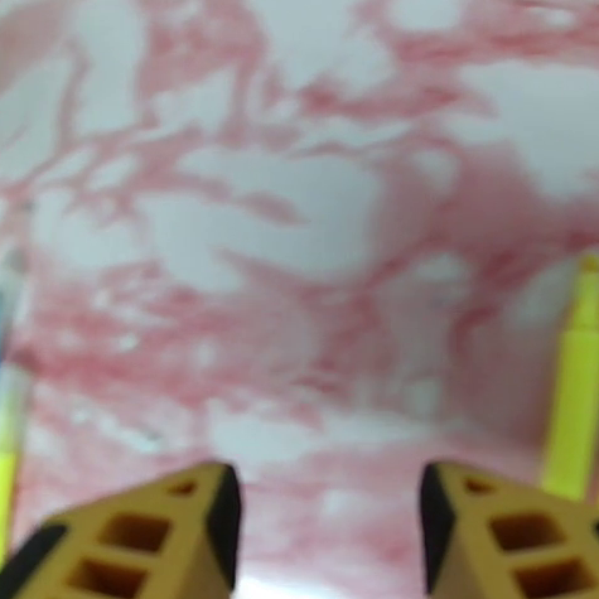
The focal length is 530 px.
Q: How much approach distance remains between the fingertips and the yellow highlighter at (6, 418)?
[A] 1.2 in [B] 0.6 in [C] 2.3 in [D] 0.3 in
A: [C] 2.3 in
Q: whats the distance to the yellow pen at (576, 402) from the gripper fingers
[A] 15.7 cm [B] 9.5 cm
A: [B] 9.5 cm
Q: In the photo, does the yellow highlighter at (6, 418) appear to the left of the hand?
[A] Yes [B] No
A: [A] Yes
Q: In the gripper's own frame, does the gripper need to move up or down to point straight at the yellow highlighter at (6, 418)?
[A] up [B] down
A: [B] down
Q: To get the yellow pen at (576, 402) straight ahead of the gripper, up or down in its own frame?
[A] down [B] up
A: [A] down
